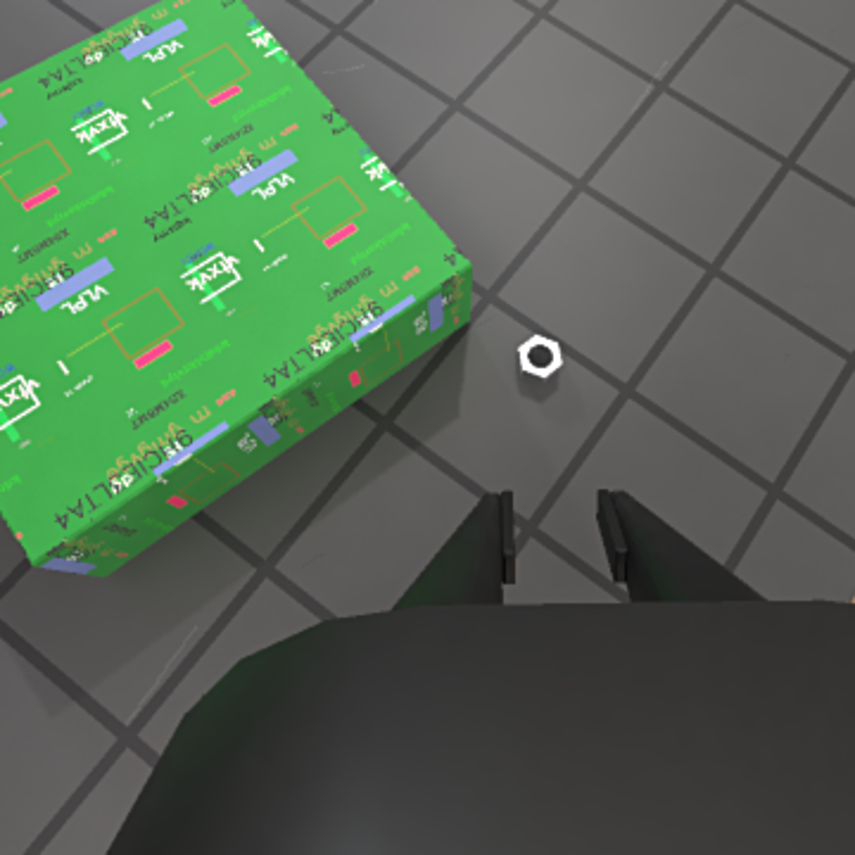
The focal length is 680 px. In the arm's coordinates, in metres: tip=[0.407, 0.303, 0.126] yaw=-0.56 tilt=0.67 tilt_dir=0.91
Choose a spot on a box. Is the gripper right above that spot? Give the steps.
Box: at (141, 274)
Where the gripper would land if it went straight down: (519, 548)
Gap right in the picture ≈ -0.106 m
Gap up in the picture ≈ 0.072 m
Picture right, in the arm's axes = (cos(yaw), sin(yaw)) = (cos(-0.56), sin(-0.56)) = (0.847, -0.531)
Picture up, in the arm's axes = (-sin(yaw), cos(yaw)) = (0.531, 0.847)
Move = gap right × picture right + gap up × picture up = -0.106 × (0.847, -0.531) + 0.072 × (0.531, 0.847) = (-0.052, 0.117) m
New position = tip + move = (0.407, 0.303) + (-0.052, 0.117) = (0.355, 0.420) m
Distance to move = √((-0.052)² + 0.117²) = 0.128 m
Lined up (within 0.02 m)? 0.128 ≥ 0.02, so no
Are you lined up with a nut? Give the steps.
Nut: at (540, 347)
Where the gripper would land if it went straight down: (519, 548)
Gap right in the picture ≈ 0.008 m
Gap up in the picture ≈ 0.064 m
Picture right, in the arm's axes = (cos(yaw), sin(yaw)) = (cos(-0.56), sin(-0.56)) = (0.847, -0.531)
Picture up, in the arm's axes = (-sin(yaw), cos(yaw)) = (0.531, 0.847)
Move = gap right × picture right + gap up × picture up = 0.008 × (0.847, -0.531) + 0.064 × (0.531, 0.847) = (0.041, 0.050) m
New position = tip + move = (0.407, 0.303) + (0.041, 0.050) = (0.448, 0.353) m
Distance to move = √(0.041² + 0.050²) = 0.065 m
Lined up (within 0.02 m)? 0.065 ≥ 0.02, so no
